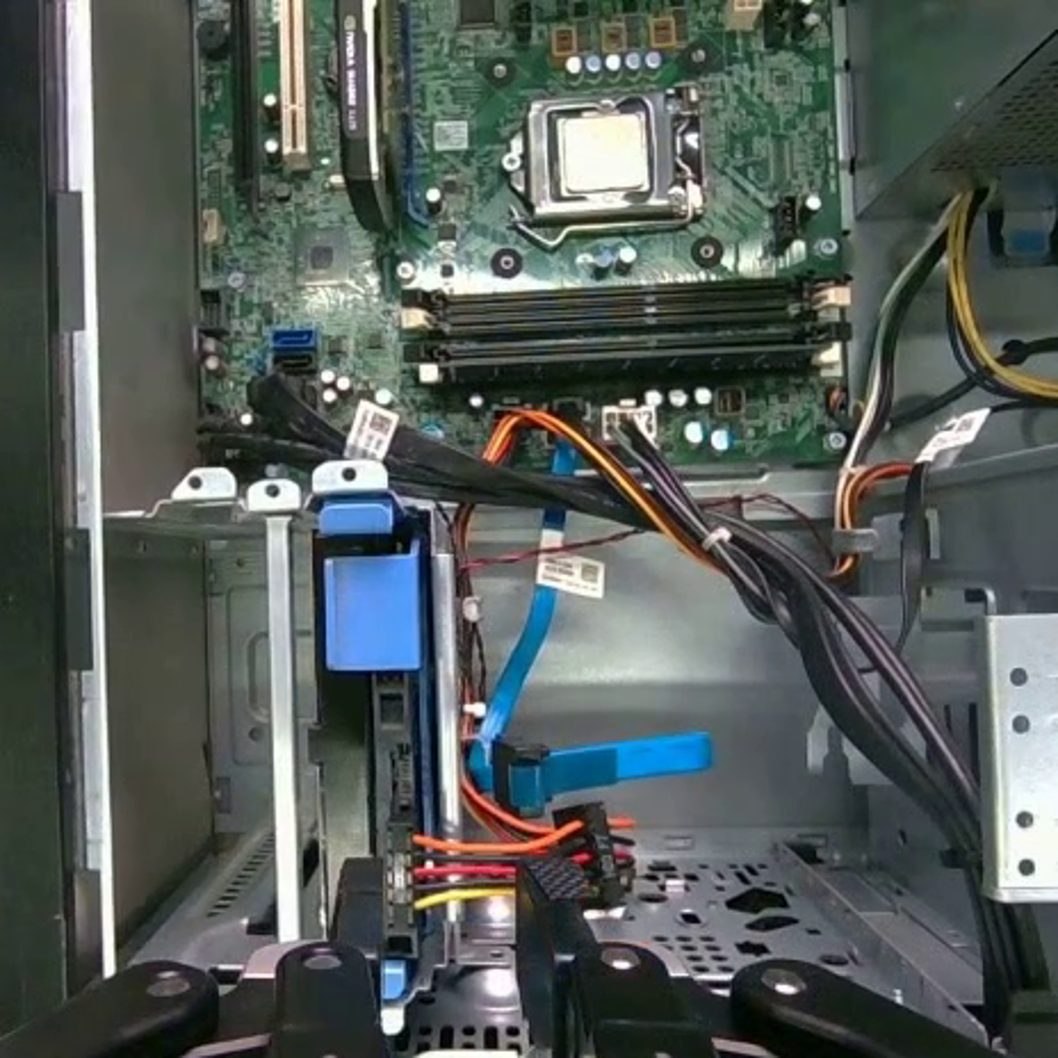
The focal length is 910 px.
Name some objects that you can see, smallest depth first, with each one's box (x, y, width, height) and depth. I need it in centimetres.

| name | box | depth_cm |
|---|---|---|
| silver metal bracket | [312, 461, 78, 36] | 20.9 |
| silver metal bracket | [244, 479, 64, 463] | 21.0 |

